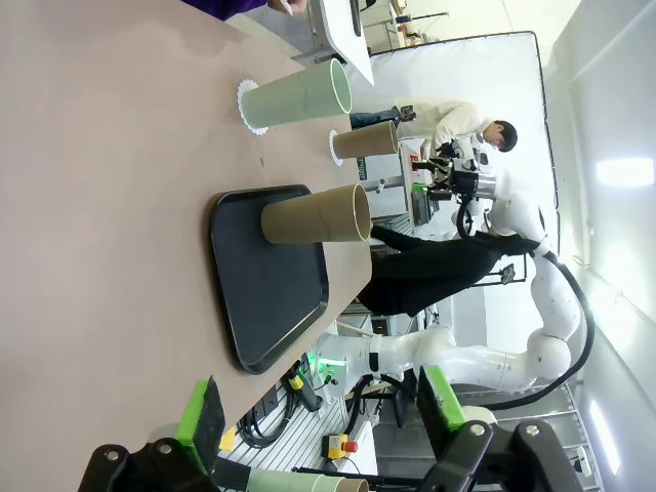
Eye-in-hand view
Query: Does the brown cup seen at x=335, y=215 need to move down or up in the image so that it reaches the mint cup seen at x=313, y=92?
Result: up
Query: Does the black tray seen at x=272, y=284 need to move down or up in the image so that it reaches the mint cup seen at x=313, y=92?
Result: up
Query: Considering only width, is the brown cup seen at x=335, y=215 narrow enough to pass between fingers opened to 0.2 metres? Answer yes or no.
Result: yes
